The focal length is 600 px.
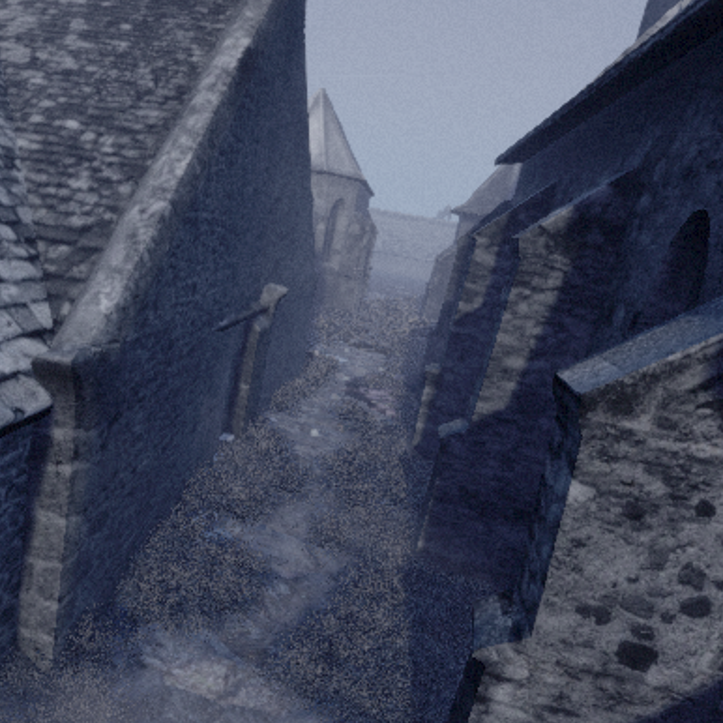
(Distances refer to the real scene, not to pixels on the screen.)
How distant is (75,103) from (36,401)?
4.82 m

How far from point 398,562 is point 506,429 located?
7.63 ft

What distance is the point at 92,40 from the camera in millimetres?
8285

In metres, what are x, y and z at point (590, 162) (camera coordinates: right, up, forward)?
(3.46, 3.10, 9.77)

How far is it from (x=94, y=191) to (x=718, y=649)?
686 centimetres

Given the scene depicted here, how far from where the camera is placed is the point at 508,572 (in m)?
8.71

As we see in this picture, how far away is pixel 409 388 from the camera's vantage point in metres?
18.6

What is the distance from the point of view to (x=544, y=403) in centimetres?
823

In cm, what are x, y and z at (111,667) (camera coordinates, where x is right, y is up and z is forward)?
(-246, -298, 563)

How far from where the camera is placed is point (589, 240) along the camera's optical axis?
7.81 metres

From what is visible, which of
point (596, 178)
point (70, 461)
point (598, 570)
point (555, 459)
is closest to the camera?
point (598, 570)

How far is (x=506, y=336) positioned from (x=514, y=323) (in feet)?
0.63

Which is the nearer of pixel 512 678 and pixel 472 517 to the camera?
pixel 512 678

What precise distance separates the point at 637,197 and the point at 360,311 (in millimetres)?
27184

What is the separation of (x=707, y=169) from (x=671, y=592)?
385 cm

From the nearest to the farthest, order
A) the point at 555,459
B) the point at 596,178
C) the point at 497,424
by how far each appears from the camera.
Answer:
1. the point at 555,459
2. the point at 497,424
3. the point at 596,178

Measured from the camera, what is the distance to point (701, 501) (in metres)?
3.94

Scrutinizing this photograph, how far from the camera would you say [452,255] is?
38932 mm

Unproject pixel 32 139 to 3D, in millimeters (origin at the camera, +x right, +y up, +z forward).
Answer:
(-4111, 2778, 6925)

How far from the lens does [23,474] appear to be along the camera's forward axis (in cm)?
489

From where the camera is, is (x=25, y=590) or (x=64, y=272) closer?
(x=25, y=590)

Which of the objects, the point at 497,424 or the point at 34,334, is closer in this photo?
the point at 34,334

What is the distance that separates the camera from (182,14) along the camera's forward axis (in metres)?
8.86
